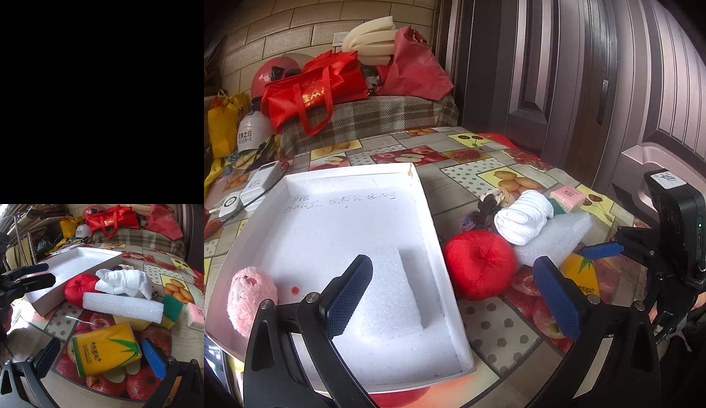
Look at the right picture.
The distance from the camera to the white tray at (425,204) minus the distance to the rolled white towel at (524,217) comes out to five centimetres.
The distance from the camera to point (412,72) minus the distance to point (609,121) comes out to twenty-one centimetres.
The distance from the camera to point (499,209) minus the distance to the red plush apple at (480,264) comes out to six centimetres.
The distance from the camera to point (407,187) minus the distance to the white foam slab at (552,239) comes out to fifteen centimetres.
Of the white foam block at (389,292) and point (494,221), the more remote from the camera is point (494,221).
